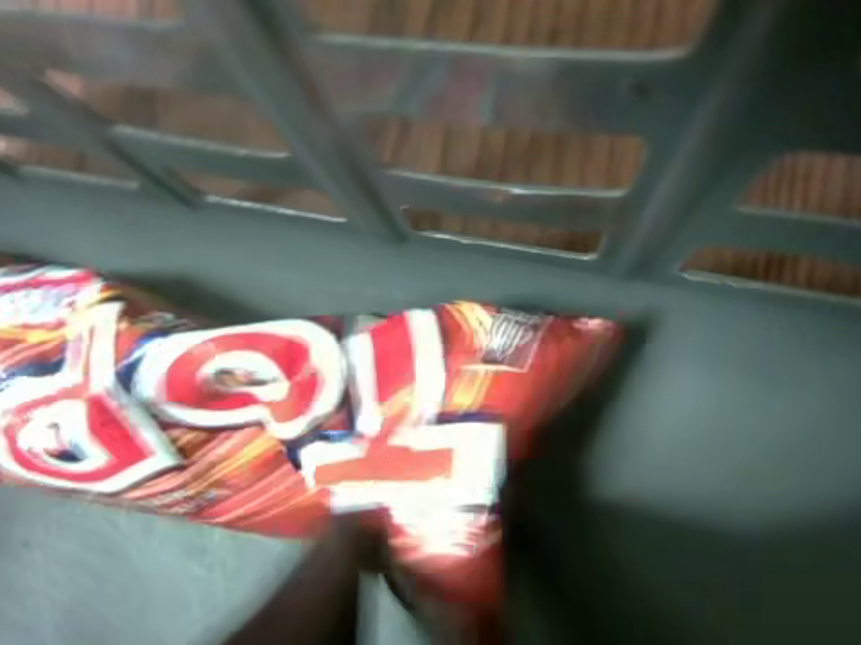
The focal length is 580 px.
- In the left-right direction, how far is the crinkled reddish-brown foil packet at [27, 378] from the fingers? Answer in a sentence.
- I need to move sideways to line up with the crinkled reddish-brown foil packet at [27, 378], and the move is 58 mm to the left.
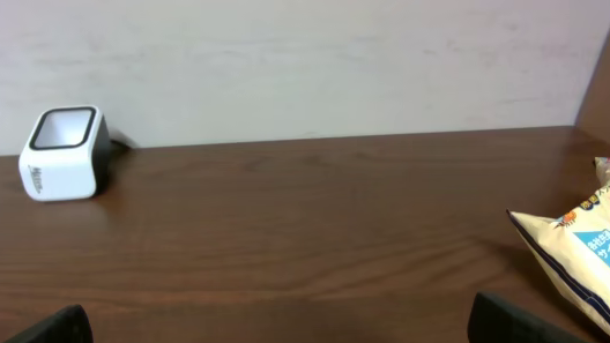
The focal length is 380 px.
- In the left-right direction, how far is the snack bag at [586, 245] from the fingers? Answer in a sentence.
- I need to move sideways to line up with the snack bag at [586, 245], and the move is 228 mm to the right.
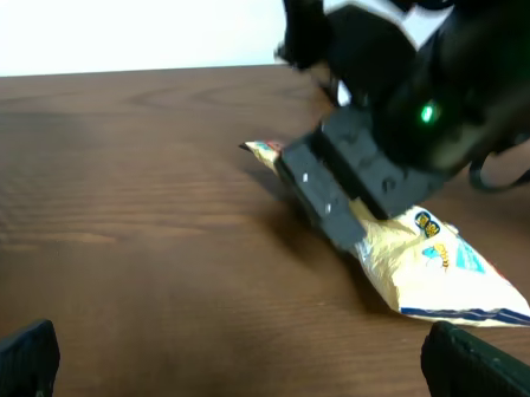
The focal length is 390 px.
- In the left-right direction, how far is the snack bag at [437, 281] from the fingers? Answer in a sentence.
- I need to move sideways to line up with the snack bag at [437, 281], and the move is 125 mm to the right.
